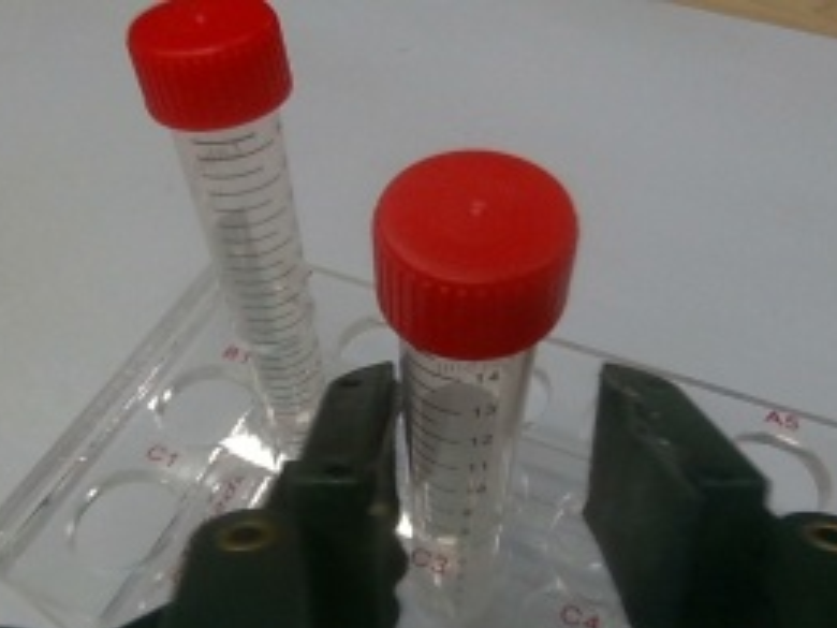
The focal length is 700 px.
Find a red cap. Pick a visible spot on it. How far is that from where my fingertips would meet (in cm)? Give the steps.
Where the fingertips would meet: at (482, 426), depth ≈ 11.2 cm
Red cap: at (471, 227), depth ≈ 6.8 cm
Forward = object depth - fingertip depth = 6.8 - 11.2 = -4.4 cm
Right of the fingertips ≈ -0.4 cm
Down from the fingertips ≈ -2.2 cm
Straight-line distance = √(forward² + right² + down²) = √((-4.4)² + (-0.4)² + (-2.2)²) = 4.9 cm
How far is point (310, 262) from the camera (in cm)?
25.0
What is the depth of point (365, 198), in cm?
27.1
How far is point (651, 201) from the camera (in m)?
0.271
